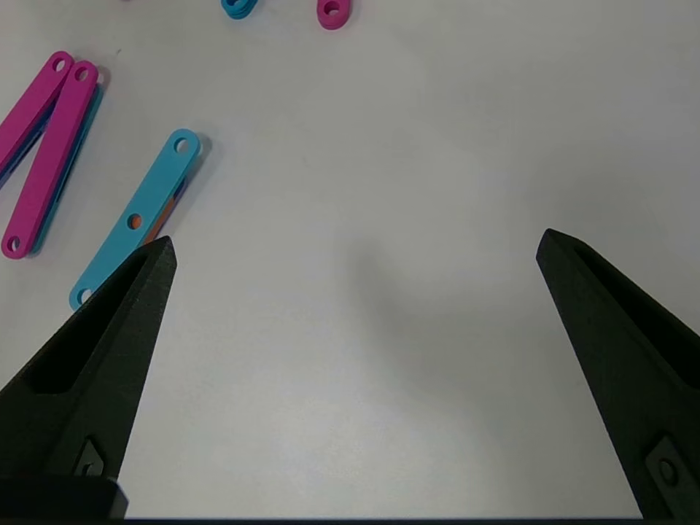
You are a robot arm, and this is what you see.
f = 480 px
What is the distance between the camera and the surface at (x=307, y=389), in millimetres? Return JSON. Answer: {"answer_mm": 233}
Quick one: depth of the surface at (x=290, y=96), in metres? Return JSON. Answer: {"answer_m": 0.267}
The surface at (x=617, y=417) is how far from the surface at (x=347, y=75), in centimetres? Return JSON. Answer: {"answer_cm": 22.2}
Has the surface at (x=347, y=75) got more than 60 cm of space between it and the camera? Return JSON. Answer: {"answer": false}
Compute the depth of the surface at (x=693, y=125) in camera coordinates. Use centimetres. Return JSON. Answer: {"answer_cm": 22.7}
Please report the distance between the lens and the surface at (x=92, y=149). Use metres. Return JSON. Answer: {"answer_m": 0.285}
